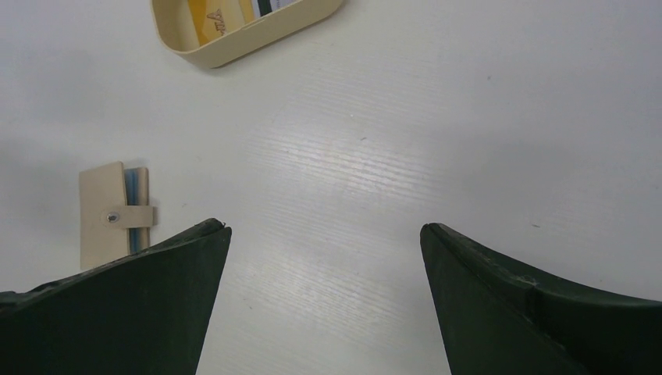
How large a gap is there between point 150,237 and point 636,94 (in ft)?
1.484

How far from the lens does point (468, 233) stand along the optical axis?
0.912ft

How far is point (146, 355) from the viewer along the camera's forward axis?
0.084m

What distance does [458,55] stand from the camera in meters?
0.292

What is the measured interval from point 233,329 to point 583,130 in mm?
349

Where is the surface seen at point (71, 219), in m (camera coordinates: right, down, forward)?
(-0.293, 0.038, 0.380)

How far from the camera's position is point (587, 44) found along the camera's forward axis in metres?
0.268

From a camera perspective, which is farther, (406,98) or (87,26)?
(87,26)

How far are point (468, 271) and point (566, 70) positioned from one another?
256 millimetres

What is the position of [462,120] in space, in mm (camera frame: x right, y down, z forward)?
(115, -56, 286)

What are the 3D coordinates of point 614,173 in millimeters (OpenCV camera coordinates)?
(220, -9, 256)

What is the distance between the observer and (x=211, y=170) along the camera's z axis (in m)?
0.341

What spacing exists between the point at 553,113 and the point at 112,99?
1.453 ft

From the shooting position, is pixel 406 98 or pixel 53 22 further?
pixel 53 22

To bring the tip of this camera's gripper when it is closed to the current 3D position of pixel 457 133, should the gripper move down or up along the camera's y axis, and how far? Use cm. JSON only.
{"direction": "up", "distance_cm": 6.3}

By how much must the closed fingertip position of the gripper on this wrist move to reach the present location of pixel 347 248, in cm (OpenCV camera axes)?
(1.9, 3.7, 15.2)

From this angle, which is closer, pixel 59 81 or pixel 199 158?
pixel 199 158

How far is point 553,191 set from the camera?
26.5 cm

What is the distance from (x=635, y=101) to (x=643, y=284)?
0.453 ft

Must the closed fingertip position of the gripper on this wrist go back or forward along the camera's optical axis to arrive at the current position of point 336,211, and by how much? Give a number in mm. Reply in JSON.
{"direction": "forward", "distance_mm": 157}

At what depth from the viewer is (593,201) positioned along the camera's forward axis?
25.8cm

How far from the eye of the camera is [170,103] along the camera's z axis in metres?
0.359

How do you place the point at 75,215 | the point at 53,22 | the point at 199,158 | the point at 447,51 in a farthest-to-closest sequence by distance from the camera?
the point at 53,22 → the point at 75,215 → the point at 199,158 → the point at 447,51

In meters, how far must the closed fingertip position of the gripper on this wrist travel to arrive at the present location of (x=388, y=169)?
0.163

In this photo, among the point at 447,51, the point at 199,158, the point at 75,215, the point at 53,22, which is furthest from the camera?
the point at 53,22

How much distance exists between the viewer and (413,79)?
11.80 inches

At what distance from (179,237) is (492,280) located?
0.097 meters
